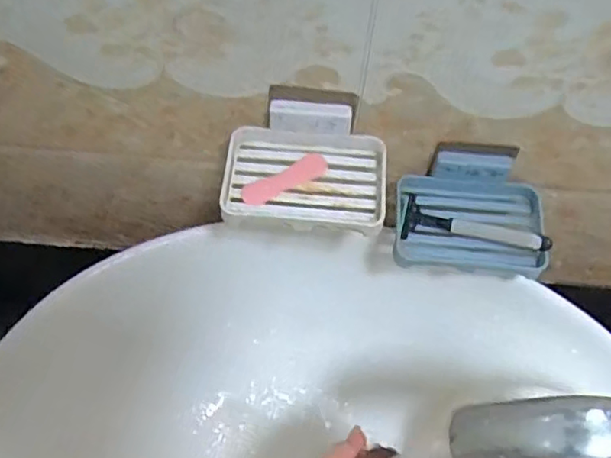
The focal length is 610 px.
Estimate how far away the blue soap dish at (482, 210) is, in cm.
52.5
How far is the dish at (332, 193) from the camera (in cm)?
47.3
